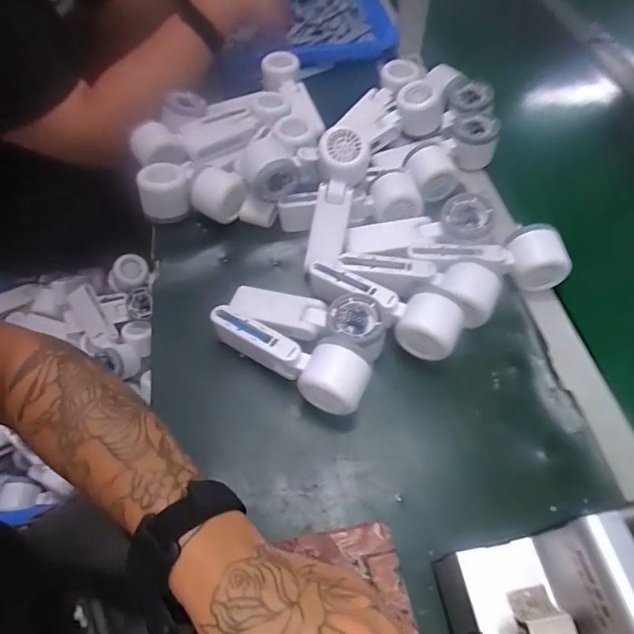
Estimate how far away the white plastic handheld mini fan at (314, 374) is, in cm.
45.0
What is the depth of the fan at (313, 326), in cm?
47.5
